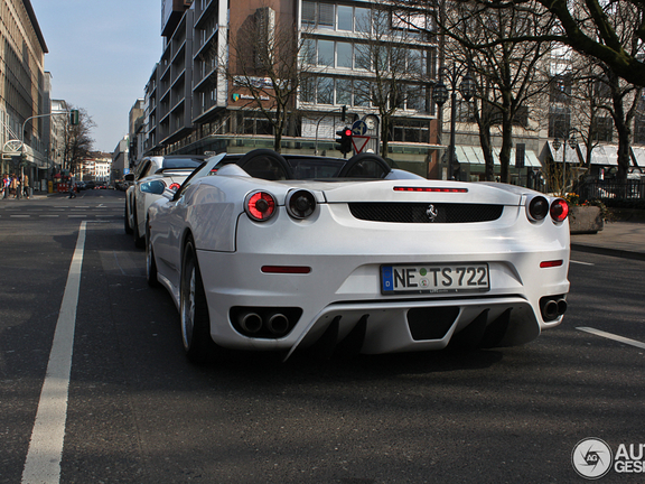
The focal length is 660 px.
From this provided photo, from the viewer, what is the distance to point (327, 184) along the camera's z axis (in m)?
3.56

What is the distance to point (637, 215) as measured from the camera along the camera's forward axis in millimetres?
23280

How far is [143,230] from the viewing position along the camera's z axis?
986cm

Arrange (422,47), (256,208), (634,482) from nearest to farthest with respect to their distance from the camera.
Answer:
(634,482), (256,208), (422,47)

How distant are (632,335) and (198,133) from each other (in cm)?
5764

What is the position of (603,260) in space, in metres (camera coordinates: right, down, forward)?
(4.60, 0.30, 10.94)

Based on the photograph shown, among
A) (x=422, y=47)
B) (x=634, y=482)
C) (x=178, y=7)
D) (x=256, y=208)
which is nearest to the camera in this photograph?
(x=634, y=482)

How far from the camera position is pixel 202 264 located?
3.48 metres

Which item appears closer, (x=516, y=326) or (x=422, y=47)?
(x=516, y=326)

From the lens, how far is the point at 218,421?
9.56ft

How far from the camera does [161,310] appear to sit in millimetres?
5375

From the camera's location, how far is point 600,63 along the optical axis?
66.1 feet

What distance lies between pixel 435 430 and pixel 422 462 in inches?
13.4

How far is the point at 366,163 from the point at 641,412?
7.68ft

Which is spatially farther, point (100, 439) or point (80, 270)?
point (80, 270)

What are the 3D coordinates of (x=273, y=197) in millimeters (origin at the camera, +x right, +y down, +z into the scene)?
(-236, -214, 3206)

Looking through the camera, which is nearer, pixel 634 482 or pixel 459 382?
pixel 634 482

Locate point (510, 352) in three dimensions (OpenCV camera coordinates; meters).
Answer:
(1.18, 0.70, 4.19)

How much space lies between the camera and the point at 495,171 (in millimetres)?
58332

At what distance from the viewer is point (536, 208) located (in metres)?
3.67

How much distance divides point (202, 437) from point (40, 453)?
2.03ft

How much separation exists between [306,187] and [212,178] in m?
0.88

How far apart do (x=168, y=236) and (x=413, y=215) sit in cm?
227
